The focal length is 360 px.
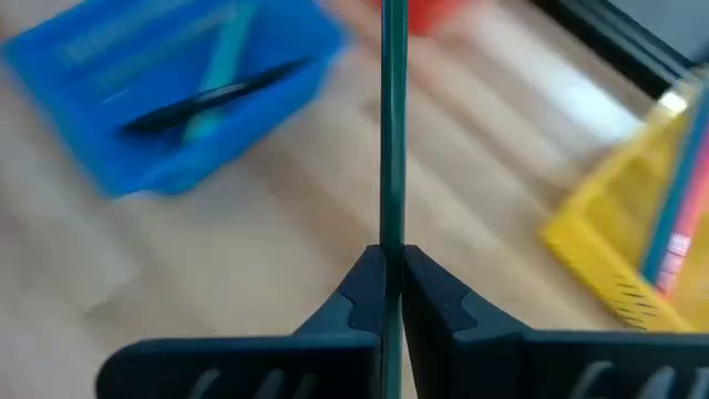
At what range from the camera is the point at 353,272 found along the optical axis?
3.37 inches

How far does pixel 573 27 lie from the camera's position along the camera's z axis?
30.2cm

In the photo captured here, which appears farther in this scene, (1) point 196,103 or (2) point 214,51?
(2) point 214,51

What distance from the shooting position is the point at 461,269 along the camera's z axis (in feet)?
0.776

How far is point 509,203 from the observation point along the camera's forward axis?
0.253 m

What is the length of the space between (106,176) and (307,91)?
12.3 cm

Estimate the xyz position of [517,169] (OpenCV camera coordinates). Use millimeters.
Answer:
(115, -23, 262)

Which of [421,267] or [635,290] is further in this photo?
[635,290]

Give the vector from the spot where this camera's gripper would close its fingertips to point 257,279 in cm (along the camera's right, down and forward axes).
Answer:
(-7.4, 3.1, 11.3)

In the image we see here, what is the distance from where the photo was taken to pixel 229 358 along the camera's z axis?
3.5 centimetres

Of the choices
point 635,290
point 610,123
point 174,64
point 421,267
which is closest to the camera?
point 421,267

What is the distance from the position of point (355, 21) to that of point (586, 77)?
19.5 cm

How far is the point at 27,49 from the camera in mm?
190

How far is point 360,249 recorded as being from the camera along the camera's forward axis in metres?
0.234

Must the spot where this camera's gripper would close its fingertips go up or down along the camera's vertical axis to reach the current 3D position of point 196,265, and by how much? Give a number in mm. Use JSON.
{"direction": "down", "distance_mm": 22}

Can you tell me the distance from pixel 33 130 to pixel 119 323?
142mm

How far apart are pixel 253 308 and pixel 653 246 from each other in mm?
278

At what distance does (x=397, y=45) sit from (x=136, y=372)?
0.096 meters

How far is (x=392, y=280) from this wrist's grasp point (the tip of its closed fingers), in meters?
0.021

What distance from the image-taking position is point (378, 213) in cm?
24.2

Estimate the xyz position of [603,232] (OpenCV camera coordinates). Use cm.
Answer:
(17.3, 2.3, 25.4)

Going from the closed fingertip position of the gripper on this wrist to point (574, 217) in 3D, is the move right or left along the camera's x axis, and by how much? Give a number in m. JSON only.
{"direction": "right", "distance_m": 0.124}

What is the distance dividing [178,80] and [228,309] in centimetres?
16.2

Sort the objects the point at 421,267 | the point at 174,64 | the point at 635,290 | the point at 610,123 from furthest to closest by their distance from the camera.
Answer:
the point at 610,123, the point at 174,64, the point at 635,290, the point at 421,267

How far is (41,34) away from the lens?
0.193 meters

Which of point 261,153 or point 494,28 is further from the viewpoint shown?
point 494,28

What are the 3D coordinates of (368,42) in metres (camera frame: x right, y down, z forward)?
(0.006, -0.123, 0.280)
